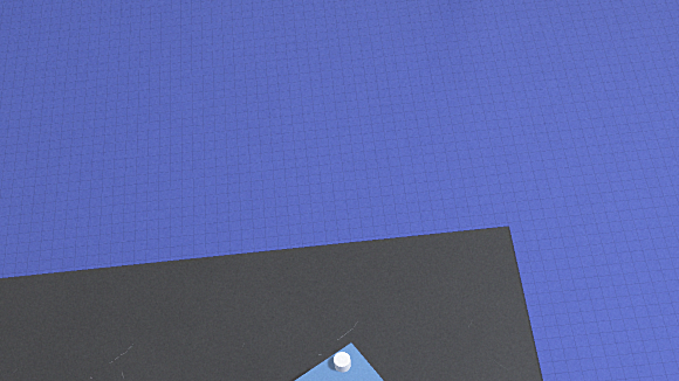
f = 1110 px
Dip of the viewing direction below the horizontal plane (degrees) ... 53
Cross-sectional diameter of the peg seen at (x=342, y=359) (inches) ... 0.5
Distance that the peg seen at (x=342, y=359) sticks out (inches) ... 0.4
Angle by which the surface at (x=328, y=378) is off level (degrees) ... 0
